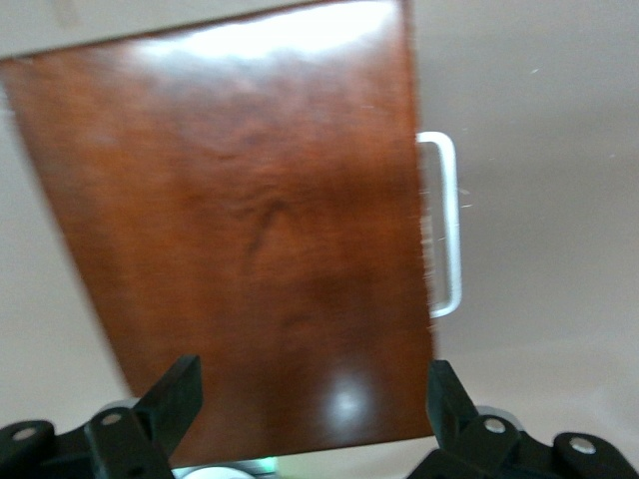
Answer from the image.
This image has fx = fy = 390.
- what depth is pixel <310, 143> at
Give it in centimeters. Answer in JSON.
- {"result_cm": 25.2}
- Give the depth of pixel <550, 37> relative to the camera. Give it in centimeters. Answer in JSON.
- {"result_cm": 41.9}
- What's the distance from my viewpoint to pixel <296, 220>, in centimeters? Answer in JSON.
- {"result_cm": 27.0}
- How far does pixel <147, 106> lie from the point of view of this shot, in centimeters? Answer in JSON.
- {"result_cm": 24.2}
